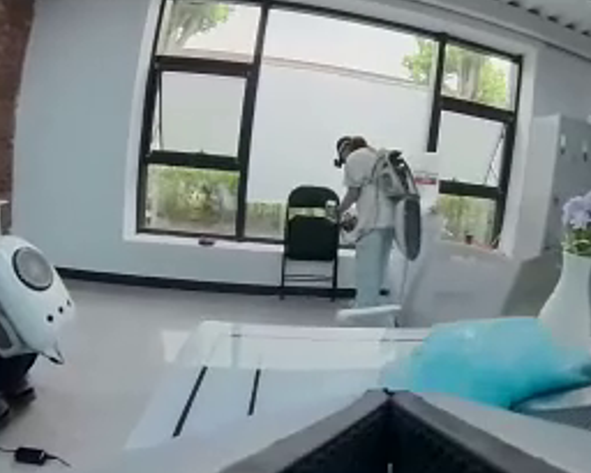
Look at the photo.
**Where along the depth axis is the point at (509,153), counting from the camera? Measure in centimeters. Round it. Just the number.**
308

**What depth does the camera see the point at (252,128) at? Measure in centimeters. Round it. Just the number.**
302

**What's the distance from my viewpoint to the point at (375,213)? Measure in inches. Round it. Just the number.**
87

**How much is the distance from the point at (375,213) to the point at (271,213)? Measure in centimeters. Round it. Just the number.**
121

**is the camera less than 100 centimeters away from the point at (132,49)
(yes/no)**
No

